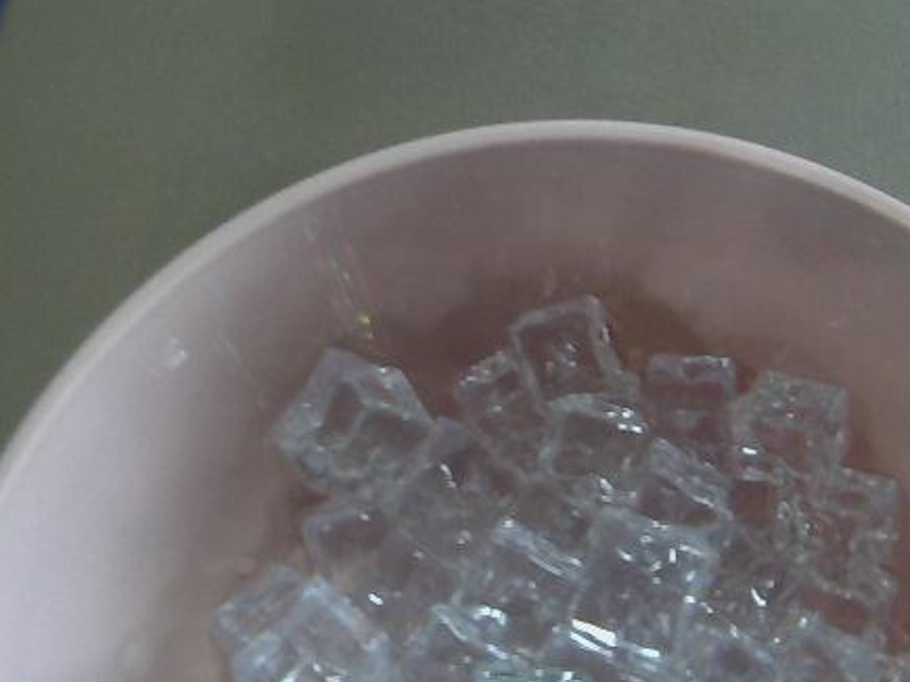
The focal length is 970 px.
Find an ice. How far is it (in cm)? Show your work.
Position in the image: (356, 421)
Opposite edges: (312, 486), (392, 368)
Size in pixels = √((392 - 312)² + (486 - 368)²) = 143 px
Real size ≈ 3.0 cm
Distance from the camera = focal length · real size / size in pixels = 970 · 3.0 / 143 = 20.3 cm
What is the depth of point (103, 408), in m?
0.158
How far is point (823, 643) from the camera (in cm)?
19.4
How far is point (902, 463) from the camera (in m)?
0.197
